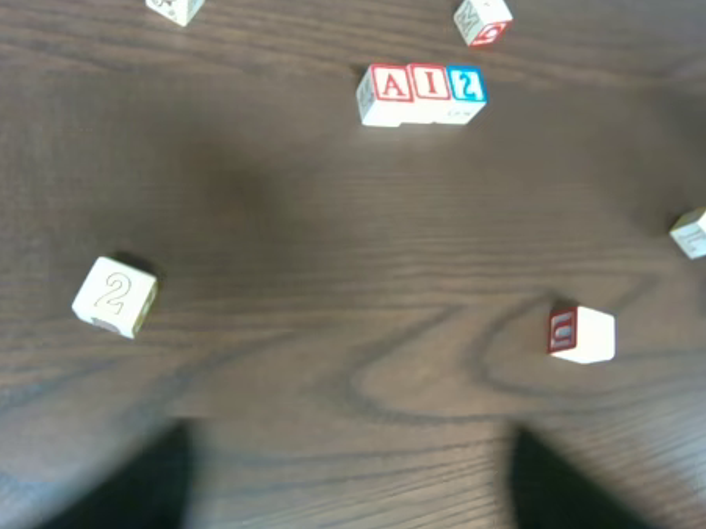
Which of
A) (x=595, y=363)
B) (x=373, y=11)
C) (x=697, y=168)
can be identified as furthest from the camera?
(x=697, y=168)

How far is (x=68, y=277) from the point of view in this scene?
0.274 m

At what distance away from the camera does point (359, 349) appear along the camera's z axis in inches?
12.49

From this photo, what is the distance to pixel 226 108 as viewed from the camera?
33.4 cm

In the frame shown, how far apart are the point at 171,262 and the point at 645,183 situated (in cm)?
39.8

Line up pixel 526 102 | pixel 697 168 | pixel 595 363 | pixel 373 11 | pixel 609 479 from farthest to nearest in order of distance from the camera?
1. pixel 697 168
2. pixel 526 102
3. pixel 373 11
4. pixel 595 363
5. pixel 609 479

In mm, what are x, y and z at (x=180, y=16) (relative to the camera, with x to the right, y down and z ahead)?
(-115, -165, 335)

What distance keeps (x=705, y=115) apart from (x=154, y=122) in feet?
1.676

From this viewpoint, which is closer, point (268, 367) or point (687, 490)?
point (268, 367)

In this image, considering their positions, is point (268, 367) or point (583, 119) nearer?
point (268, 367)

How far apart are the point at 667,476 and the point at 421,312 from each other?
22.1 centimetres

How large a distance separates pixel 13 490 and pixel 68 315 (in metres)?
0.087

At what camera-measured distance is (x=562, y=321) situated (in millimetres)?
357

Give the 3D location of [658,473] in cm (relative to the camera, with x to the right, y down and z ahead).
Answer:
(22.0, 15.1, 36.6)

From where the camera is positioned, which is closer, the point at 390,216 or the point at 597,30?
the point at 390,216

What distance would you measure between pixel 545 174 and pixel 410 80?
13.9cm

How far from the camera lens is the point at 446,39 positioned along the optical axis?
417mm

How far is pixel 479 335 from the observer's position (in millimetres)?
349

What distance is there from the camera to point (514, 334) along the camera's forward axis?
0.358 metres

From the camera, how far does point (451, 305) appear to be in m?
0.348

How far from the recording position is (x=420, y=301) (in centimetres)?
34.1

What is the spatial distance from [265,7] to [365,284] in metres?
0.216

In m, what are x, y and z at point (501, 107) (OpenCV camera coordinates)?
(0.121, -0.128, 0.415)
